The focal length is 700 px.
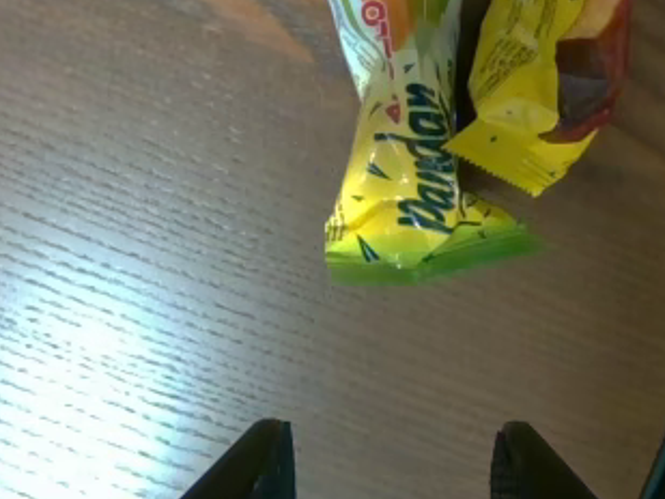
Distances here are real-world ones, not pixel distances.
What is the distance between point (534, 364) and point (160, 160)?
0.448 ft

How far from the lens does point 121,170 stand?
21.1 cm

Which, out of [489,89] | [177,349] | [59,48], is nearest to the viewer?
[489,89]

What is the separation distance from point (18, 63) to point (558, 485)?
0.620 feet

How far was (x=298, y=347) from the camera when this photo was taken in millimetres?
225

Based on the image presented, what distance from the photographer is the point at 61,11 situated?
0.201 m

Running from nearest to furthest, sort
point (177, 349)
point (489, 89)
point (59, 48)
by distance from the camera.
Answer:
point (489, 89) < point (59, 48) < point (177, 349)

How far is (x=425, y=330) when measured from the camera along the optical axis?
0.226 m

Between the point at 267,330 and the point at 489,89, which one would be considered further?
the point at 267,330

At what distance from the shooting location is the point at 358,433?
0.232 meters

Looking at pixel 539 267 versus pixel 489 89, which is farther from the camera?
pixel 539 267

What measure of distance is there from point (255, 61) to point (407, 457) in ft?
0.448

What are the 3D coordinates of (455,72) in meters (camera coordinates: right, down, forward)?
(0.035, -0.051, 0.194)

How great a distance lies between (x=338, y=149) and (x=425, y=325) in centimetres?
6.3

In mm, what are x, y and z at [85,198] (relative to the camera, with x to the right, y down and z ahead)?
(-73, -15, 212)

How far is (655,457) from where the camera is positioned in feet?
0.790

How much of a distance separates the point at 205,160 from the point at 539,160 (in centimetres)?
9.8

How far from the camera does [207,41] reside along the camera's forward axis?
0.205 metres

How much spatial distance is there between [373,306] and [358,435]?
4.4 cm

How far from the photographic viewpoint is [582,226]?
22.2 cm

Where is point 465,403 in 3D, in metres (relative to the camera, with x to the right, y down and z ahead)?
(0.045, 0.051, 0.232)

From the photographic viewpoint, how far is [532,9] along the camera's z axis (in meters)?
0.189

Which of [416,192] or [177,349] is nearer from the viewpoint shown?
[416,192]
